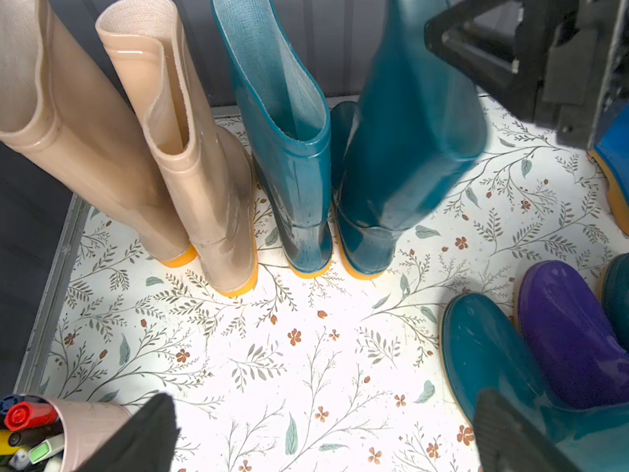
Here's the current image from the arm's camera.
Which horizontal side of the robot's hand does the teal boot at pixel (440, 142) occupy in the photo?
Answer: right
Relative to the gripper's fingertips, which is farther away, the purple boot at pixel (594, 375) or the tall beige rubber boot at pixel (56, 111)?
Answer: the purple boot
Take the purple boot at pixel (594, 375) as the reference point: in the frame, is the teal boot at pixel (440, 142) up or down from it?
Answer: up
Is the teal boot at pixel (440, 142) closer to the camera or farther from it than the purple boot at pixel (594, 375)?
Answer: closer
